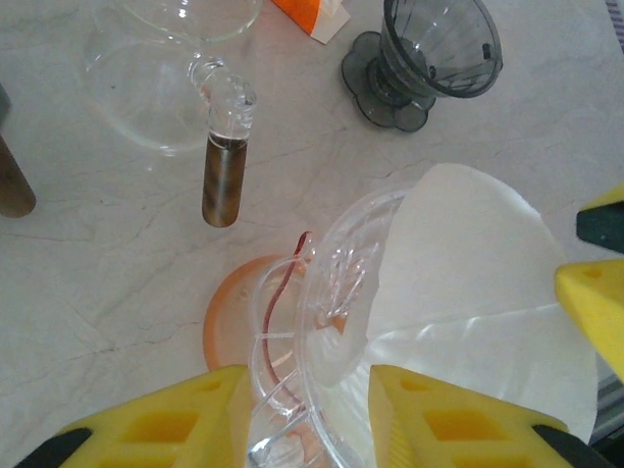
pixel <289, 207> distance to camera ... 12 inches
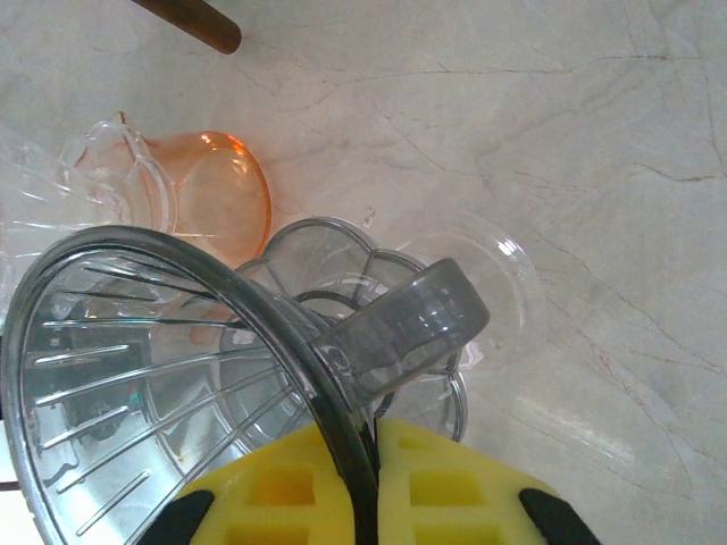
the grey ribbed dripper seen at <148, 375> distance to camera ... 5 inches
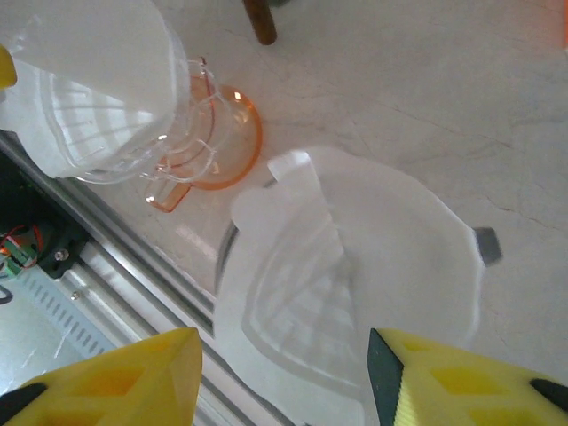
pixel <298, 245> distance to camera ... 6 inches
